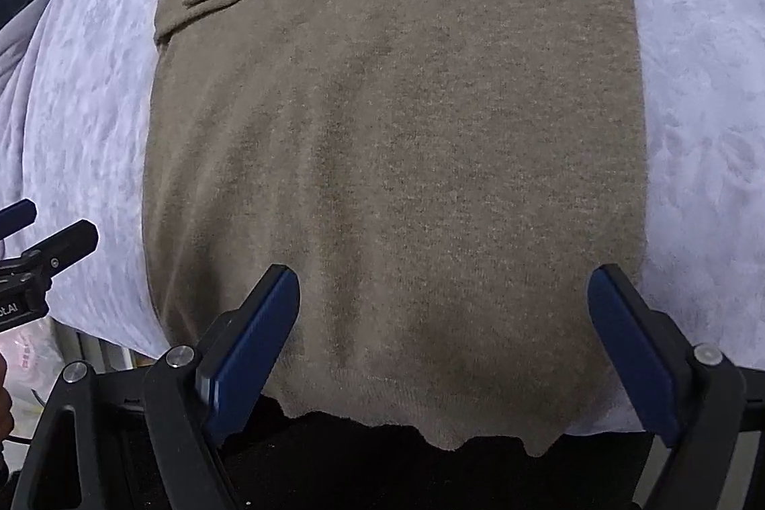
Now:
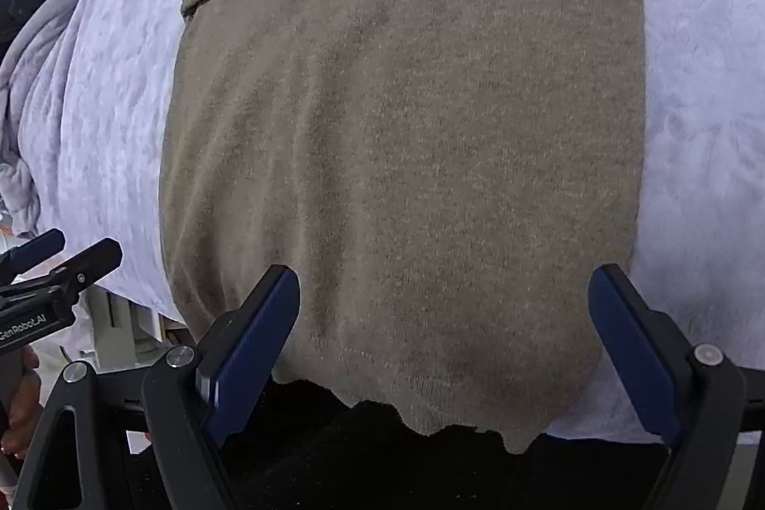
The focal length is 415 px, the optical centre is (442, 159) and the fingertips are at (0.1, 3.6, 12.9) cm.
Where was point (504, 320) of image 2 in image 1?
[529, 332]
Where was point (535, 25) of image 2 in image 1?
[541, 55]
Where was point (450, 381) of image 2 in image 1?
[478, 395]
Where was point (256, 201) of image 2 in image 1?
[260, 238]
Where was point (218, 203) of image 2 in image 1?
[215, 241]
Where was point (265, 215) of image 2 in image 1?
[272, 251]
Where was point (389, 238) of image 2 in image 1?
[411, 265]
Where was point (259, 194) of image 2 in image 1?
[263, 230]
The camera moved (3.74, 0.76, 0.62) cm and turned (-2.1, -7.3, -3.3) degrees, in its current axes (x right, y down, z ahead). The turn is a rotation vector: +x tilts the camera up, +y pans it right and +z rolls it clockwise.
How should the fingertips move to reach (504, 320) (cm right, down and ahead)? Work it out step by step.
In image 1: (529, 332)
Lens distortion: large, but it mostly cancels out here
Corrected for the turn = (529, 332) rotated by (2.1, 7.3, 3.3) degrees = (574, 326)
Disparity in x = 574 - 504 = 70 px
Pixels from centre = 574 - 442 = 132 px
Depth = (focal length · move right - pixels from centre · move ahead) / disparity = (415 · 3.74 - 132 · 0.62) / 70 = (1552.1 - 81.84) / 70 = 1470.26 / 70 = 21.0 cm
Right of the camera ≈ 3.3 cm
Down from the camera ≈ 8.7 cm
Offset = (right, down, depth) - fingertips = (3.3, 8.7, 21.0) - (0.1, 3.6, 12.9) = (3.2, 5.1, 8.1) cm
Between the fingers? no
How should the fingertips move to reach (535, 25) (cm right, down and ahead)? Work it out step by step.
In image 1: (541, 55)
Lens distortion: small
Corrected for the turn = (541, 55) rotated by (2.1, 7.3, 3.3) degrees = (607, 42)
Disparity in x = 607 - 535 = 72 px
Pixels from centre = 607 - 442 = 165 px
Depth = (focal length · move right - pixels from centre · move ahead) / disparity = (415 · 3.74 - 165 · 0.62) / 72 = (1552.1 - 102.3) / 72 = 1449.8 / 72 = 20.1 cm
Right of the camera ≈ 4.8 cm
Down from the camera ≈ -6.8 cm
Offset = (right, down, depth) - fingertips = (4.8, -6.8, 20.1) - (0.1, 3.6, 12.9) = (4.7, -10.4, 7.2) cm
Between the fingers? no
